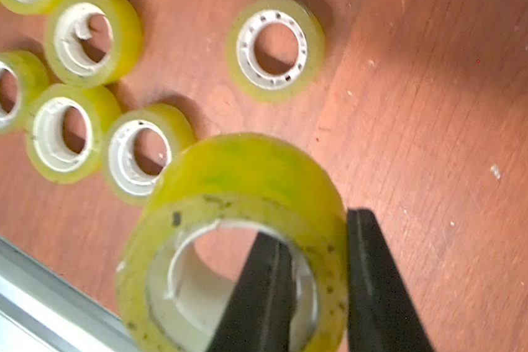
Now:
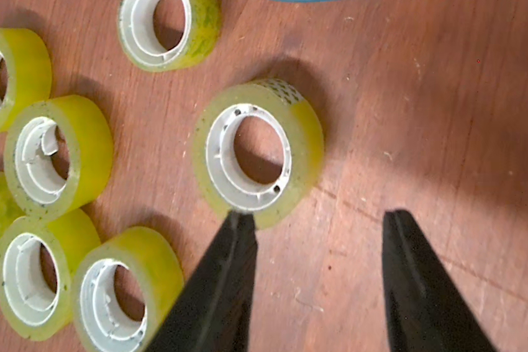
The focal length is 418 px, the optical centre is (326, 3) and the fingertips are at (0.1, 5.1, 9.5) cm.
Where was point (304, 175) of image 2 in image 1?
[314, 66]
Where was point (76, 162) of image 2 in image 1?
[117, 44]
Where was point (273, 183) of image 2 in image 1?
[284, 74]
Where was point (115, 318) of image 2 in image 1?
[135, 170]
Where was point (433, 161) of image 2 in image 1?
[404, 69]
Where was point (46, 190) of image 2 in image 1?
[82, 65]
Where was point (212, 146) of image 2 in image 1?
[241, 41]
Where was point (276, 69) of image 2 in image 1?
out of view
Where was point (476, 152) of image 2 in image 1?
[434, 65]
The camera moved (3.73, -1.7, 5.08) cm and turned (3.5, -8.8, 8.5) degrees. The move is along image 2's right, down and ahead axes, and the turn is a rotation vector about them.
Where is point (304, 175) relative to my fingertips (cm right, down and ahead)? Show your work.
In image 1: (314, 66)
Lens distortion: small
With the camera's turn undone = (314, 66) rotated by (-3.5, 8.8, -8.5) degrees = (390, 89)
Disparity in x = 390 - 304 = 86 px
Pixels from centre = 390 - 326 = 64 px
Depth = (focal length · move right - pixels from centre · move ahead) / disparity = (418 · 3.73 - 64 · 5.08) / 86 = (1559.14 - 325.12) / 86 = 1234.02 / 86 = 14.3 cm
Right of the camera ≈ -0.8 cm
Down from the camera ≈ 5.5 cm
From the fingertips = (right, down, depth) - fingertips = (-0.8, 5.5, 14.3) - (0.1, 5.1, 9.5) = (-0.9, 0.4, 4.8) cm
Is that point where the fingertips would close? no
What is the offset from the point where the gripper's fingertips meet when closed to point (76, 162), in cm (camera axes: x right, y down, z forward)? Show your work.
In image 1: (117, 44)
Lens distortion: small
With the camera's turn undone = (117, 44) rotated by (-3.5, 8.8, -8.5) degrees = (200, 91)
Disparity in x = 200 - 76 = 124 px
Pixels from centre = 200 - 326 = -126 px
Depth = (focal length · move right - pixels from centre · move ahead) / disparity = (418 · 3.73 - (-126) · 5.08) / 124 = (1559.14 - (-640.08)) / 124 = 2199.22 / 124 = 17.7 cm
Right of the camera ≈ -10.6 cm
Down from the camera ≈ 6.3 cm
From the fingertips = (right, down, depth) - fingertips = (-10.6, 6.3, 17.7) - (0.1, 5.1, 9.5) = (-10.7, 1.2, 8.2) cm
Is that point where the fingertips would close? no
